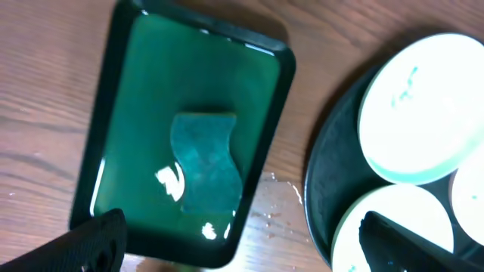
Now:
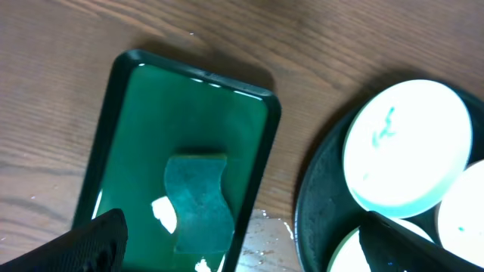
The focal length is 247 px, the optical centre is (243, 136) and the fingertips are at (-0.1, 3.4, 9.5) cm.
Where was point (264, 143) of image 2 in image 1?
[275, 103]
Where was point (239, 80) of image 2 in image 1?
[251, 30]
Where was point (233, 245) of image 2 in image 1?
[240, 209]
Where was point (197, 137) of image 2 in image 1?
[204, 94]
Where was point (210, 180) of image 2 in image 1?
[218, 140]
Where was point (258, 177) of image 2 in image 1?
[268, 139]
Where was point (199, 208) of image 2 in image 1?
[206, 168]
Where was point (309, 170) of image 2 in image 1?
[322, 133]
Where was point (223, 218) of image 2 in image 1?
[231, 179]
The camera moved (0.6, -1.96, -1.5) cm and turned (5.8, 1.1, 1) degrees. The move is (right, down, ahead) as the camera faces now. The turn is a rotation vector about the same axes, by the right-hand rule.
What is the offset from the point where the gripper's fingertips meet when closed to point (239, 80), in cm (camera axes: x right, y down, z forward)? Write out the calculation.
Match in image 1: (251, 30)
Lens distortion: small
Without the rotation = (251, 30) rotated by (-5.8, -1.1, -1) degrees = (244, 58)
Parallax in y = 58 - 80 = -22 px
Pixels from centre = 58 - 136 = -78 px
Depth = (focal length * move down - pixels from centre * move ahead) / parallax = (247 * (-1.96) - (-78) * (-1.5)) / (-22) = (-484.12 - 117) / (-22) = -601.12 / (-22) = 27.3 cm
Right of the camera = (x - centre x) * depth / focal length = (239 - 243) * 27.3 / 247 = -0.4 cm
Down from the camera = (y - centre y) * depth / focal length = (80 - 136) * 27.3 / 247 = -6.2 cm
Offset = (right, down, depth) - fingertips = (-0.4, -6.2, 27.3) - (-0.1, 3.4, 9.5) = (-0.3, -9.6, 17.8) cm
If I closed now, would that point be between the fingertips? no
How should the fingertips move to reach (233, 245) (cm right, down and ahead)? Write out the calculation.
Match in image 1: (240, 209)
Lens distortion: small, but the parallax is too slight for a reliable depth
Depth ≈ 30.3 cm
Right of the camera = (x - centre x) * depth / focal length = (233 - 243) * 30.3 / 247 = -1.2 cm
Down from the camera = (y - centre y) * depth / focal length = (245 - 136) * 30.3 / 247 = 13.4 cm
Offset = (right, down, depth) - fingertips = (-1.2, 13.4, 30.3) - (-0.1, 3.4, 9.5) = (-1.1, 10.0, 20.8) cm
If I closed now, would that point be between the fingertips? no
